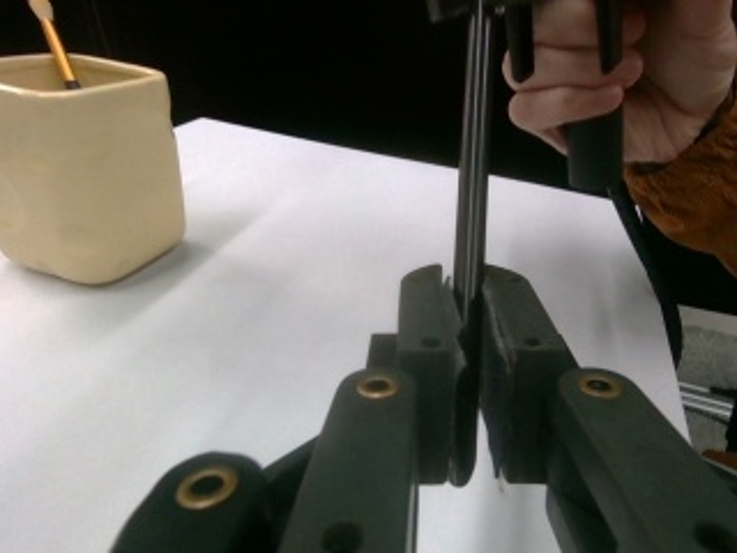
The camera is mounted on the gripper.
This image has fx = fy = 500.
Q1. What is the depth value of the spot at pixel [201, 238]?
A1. Approximately 35.9 cm

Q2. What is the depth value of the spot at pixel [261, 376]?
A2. Approximately 24.8 cm

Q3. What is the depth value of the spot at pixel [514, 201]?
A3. Approximately 46.8 cm

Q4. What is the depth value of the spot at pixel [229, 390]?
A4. Approximately 23.9 cm

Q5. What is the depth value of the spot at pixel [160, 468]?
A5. Approximately 20.2 cm

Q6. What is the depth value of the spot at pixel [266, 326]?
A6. Approximately 28.1 cm

